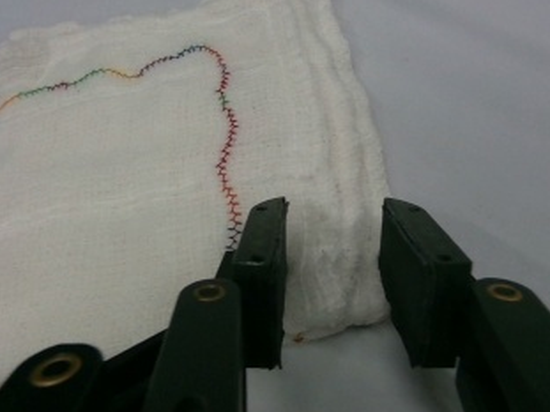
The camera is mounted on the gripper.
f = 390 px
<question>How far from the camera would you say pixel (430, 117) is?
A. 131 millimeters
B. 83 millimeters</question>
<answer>A. 131 millimeters</answer>
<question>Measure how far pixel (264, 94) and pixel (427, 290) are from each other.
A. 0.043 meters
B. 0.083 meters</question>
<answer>B. 0.083 meters</answer>
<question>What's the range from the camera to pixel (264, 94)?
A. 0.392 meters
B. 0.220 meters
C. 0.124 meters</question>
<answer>C. 0.124 meters</answer>
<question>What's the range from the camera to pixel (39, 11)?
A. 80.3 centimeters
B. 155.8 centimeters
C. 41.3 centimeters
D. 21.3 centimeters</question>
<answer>D. 21.3 centimeters</answer>
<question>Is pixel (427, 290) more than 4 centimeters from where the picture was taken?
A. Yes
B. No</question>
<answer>A. Yes</answer>
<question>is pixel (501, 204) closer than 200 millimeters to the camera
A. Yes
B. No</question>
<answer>A. Yes</answer>
